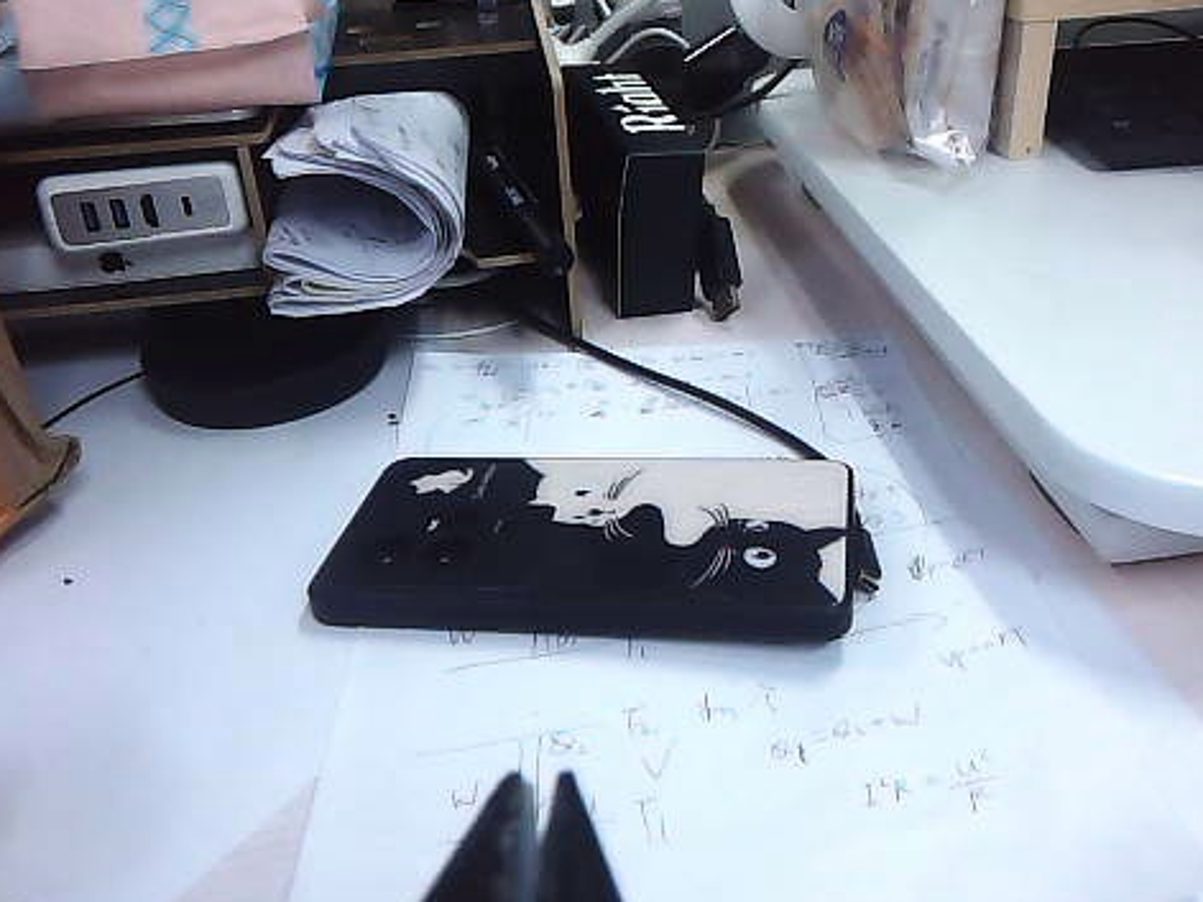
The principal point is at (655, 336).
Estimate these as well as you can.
**Question:** The camera defines the axes x right, y down, z forward. What's the position of the black phone relative to it in inches?
**Answer:** (-1.5, 2.6, 14.6)

